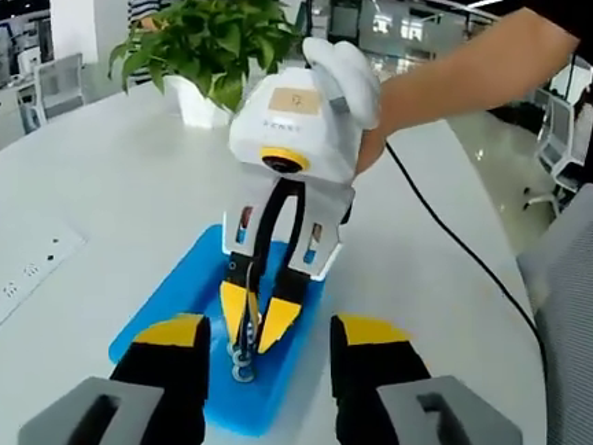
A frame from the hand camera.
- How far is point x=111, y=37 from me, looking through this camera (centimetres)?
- Around 204.7 cm.
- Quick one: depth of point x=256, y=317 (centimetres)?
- Around 19.8 cm.
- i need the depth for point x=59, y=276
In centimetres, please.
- Around 25.1 cm.
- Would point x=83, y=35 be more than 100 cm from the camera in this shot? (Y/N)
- Y.
